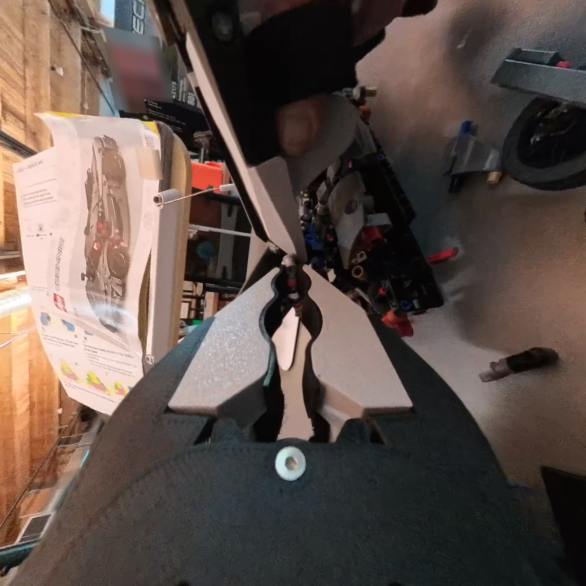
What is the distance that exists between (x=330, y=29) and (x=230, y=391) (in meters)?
0.114

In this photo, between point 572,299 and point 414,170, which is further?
point 414,170

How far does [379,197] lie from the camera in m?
0.140

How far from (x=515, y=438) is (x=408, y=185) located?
162 mm

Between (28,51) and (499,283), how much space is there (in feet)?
22.195

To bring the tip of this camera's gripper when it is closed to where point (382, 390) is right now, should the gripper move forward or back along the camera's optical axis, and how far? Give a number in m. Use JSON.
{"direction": "back", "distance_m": 0.084}

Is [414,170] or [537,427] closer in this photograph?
[537,427]

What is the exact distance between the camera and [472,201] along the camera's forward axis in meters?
0.139

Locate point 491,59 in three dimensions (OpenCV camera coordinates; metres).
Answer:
(0.109, -0.129, 0.135)

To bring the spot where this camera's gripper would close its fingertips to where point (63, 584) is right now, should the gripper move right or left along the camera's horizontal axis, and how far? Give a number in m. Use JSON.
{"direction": "left", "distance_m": 0.034}

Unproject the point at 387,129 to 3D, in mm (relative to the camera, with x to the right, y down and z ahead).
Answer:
(79, -136, 205)

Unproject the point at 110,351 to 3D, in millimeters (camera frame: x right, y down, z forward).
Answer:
(-269, 86, 364)

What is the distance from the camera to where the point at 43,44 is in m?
3.917

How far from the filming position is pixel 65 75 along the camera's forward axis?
451.7cm

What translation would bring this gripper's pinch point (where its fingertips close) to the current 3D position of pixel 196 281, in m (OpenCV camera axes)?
(-0.494, -0.045, 1.109)

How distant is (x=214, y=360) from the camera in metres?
0.076

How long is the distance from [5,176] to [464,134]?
215.99 inches

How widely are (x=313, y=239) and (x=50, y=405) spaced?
23.060ft

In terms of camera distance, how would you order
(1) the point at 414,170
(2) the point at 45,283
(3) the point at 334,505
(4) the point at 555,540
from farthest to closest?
(2) the point at 45,283
(1) the point at 414,170
(4) the point at 555,540
(3) the point at 334,505

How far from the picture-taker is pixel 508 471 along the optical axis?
115mm

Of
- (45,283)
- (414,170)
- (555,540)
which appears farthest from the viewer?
(45,283)

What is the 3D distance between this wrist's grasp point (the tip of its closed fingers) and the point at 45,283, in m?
0.477

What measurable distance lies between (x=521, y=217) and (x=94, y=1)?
25.370ft

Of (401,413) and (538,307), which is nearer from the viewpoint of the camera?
(401,413)

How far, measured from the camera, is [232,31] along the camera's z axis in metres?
0.069

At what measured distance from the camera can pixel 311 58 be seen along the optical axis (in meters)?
0.080

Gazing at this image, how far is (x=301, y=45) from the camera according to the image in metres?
0.078
